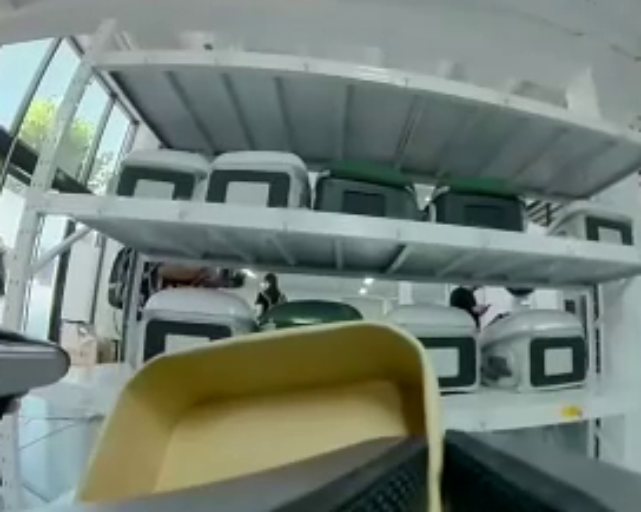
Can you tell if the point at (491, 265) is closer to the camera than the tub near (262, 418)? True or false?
false
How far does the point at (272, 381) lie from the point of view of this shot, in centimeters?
approximately 16.4cm
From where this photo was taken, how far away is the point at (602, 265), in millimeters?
approximately 807mm
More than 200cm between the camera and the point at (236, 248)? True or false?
false
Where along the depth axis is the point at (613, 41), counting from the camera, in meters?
approximately 1.402m
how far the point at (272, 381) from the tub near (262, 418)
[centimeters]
approximately 1.8cm
